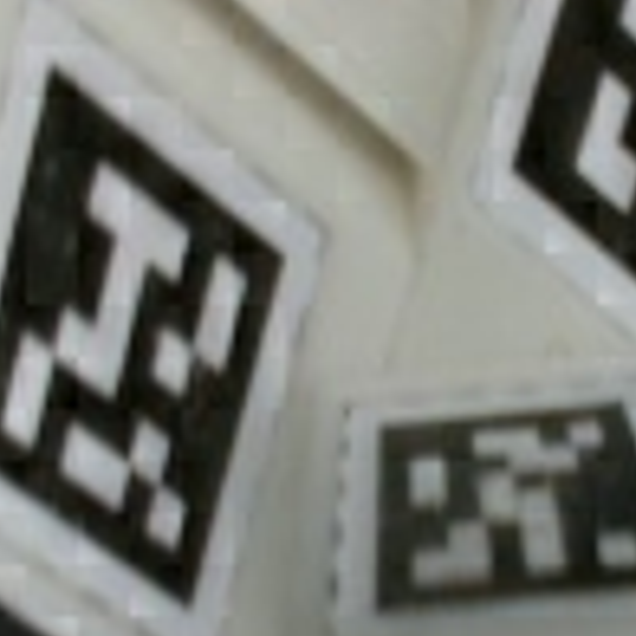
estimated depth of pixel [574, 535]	2.4in
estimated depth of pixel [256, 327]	3.5in
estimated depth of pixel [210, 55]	3.4in
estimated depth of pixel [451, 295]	3.4in
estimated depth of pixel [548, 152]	3.3in
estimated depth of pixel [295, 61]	3.7in
